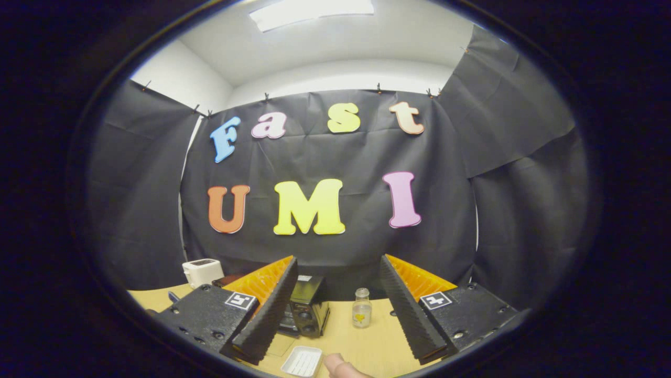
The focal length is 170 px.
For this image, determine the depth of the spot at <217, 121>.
~92.3 cm
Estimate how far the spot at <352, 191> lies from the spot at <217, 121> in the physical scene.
~115.4 cm
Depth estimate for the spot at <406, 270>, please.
~11.4 cm
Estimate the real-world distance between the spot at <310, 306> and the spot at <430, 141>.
~99.8 cm
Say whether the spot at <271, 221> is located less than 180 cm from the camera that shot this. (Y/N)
Y
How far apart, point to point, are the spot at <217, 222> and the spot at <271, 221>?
~35.8 cm
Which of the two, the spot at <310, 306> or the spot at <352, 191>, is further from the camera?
the spot at <352, 191>
